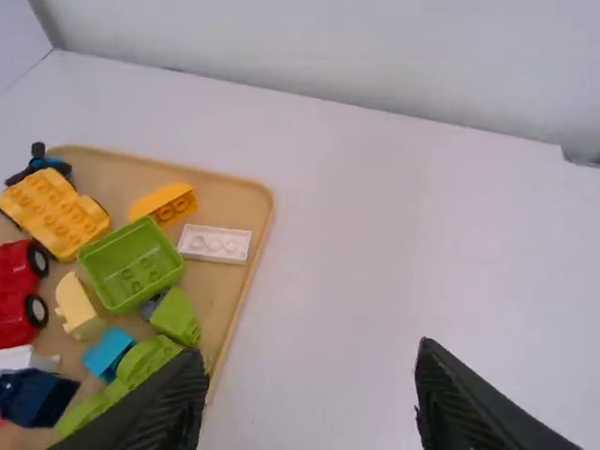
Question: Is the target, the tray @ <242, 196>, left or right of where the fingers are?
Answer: Left

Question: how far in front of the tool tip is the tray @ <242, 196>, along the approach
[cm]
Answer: 29.1 centimeters

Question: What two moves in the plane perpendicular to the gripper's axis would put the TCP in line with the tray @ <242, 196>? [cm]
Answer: 7.0 centimeters left / 6.7 centimeters down

